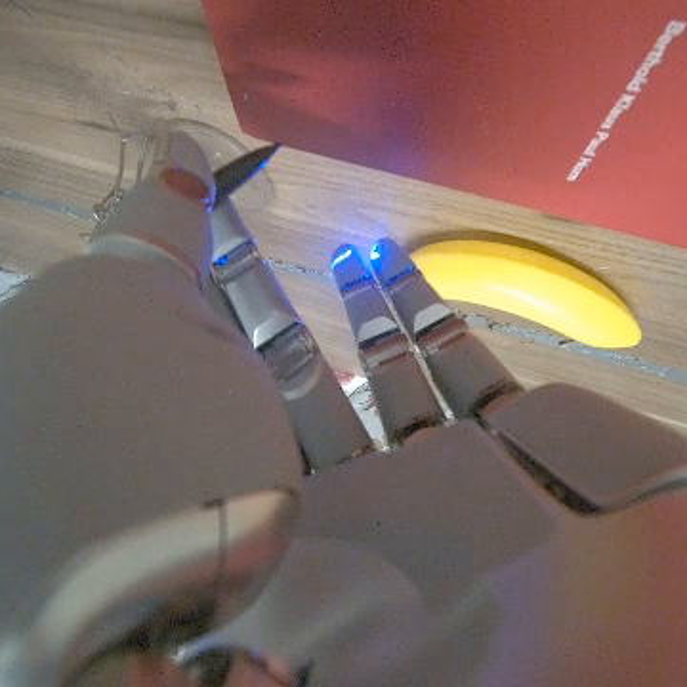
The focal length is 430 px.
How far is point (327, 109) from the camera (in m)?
0.16
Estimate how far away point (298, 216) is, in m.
0.30
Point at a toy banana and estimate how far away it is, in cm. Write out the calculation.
Position in the image: (527, 289)
Endpoints: (415, 250), (636, 321)
Apparent size = sqrt((636 - 415)^2 + (321 - 250)^2) = 232 px
True size ≈ 14.1 cm
Distance = focal length * true size / apparent size = 430 * 14.1 / 232 = 26.1 cm
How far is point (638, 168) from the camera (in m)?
0.14
